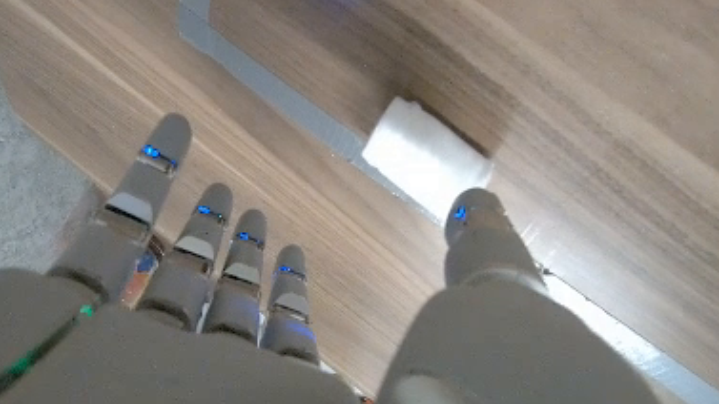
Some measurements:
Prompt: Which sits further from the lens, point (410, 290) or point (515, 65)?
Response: point (410, 290)

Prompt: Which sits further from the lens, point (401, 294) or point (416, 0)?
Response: point (401, 294)

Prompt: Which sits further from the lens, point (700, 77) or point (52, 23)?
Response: point (52, 23)

